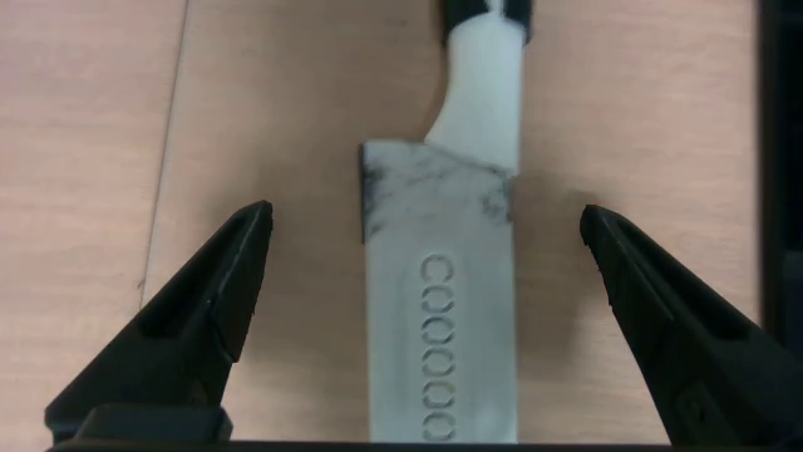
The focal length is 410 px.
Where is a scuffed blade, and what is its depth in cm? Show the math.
Location: (439, 227)
Opposite edges: (368, 294), (514, 289)
Apparent size = sqrt((514 - 368)^2 + (294 - 289)^2) = 146 px
True size: about 4.3 cm
Depth = focal length * true size / apparent size = 410 * 4.3 / 146 = 12.1 cm
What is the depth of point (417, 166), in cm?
12.3
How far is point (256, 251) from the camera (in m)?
0.108
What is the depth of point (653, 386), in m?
0.089
